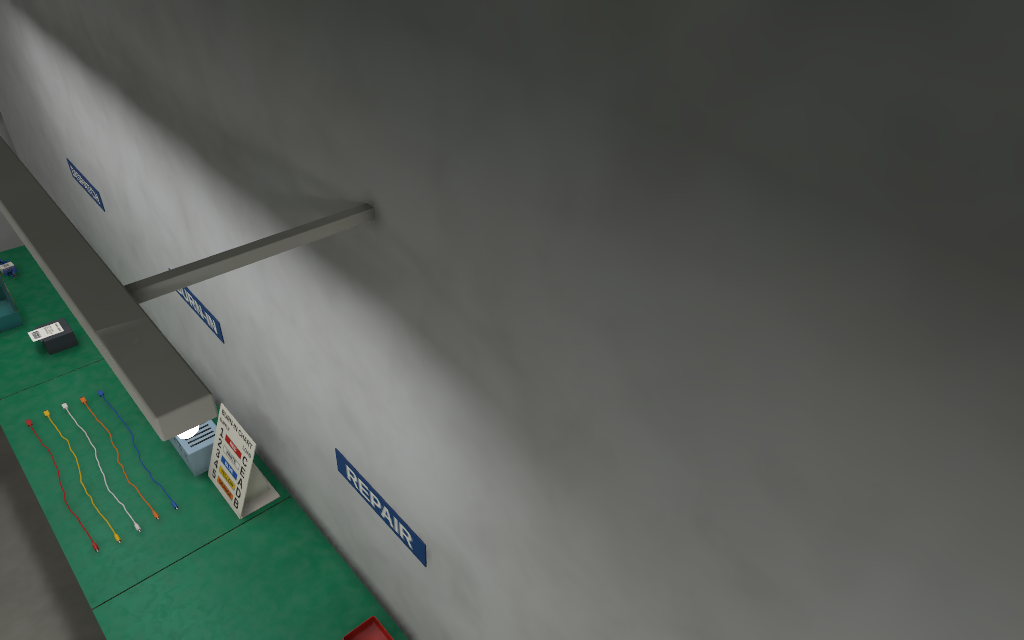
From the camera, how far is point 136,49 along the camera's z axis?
1897 mm

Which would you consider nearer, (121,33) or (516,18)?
(516,18)

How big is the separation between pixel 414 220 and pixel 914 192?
0.774 m

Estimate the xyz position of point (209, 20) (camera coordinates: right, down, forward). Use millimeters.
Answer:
(-624, -618, 1481)

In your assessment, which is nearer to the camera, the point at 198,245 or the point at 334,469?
the point at 334,469

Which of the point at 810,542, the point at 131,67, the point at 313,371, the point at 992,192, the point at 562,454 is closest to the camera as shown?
the point at 992,192

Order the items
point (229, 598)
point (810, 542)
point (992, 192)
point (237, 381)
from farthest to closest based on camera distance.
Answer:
point (237, 381), point (229, 598), point (810, 542), point (992, 192)

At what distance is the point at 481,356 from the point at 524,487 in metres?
0.250

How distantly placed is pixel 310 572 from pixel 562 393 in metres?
1.517

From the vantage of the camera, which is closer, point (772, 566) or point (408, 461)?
point (772, 566)

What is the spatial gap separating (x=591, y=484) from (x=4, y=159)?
3.932ft

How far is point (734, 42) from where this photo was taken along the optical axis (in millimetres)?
649

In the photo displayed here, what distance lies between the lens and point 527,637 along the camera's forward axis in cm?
148.5

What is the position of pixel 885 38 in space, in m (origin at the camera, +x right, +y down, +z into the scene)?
(0.289, -0.218, 0.556)

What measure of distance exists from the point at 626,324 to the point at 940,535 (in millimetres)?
395

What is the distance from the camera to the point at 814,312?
0.695 m

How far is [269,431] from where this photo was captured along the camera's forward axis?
2.391 metres

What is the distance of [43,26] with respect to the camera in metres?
2.560

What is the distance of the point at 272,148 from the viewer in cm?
149.3

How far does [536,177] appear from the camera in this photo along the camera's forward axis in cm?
91.8

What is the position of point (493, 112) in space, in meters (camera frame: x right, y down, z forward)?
(-0.024, -0.269, 0.932)

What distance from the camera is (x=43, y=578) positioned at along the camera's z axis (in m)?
3.015

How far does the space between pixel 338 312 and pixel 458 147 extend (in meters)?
0.669
